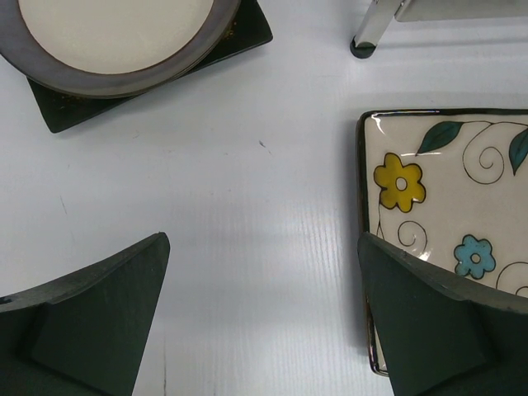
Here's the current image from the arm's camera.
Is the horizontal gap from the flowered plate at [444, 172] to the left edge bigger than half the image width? yes
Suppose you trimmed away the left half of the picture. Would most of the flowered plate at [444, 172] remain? yes
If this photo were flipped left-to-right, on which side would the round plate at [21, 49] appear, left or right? right
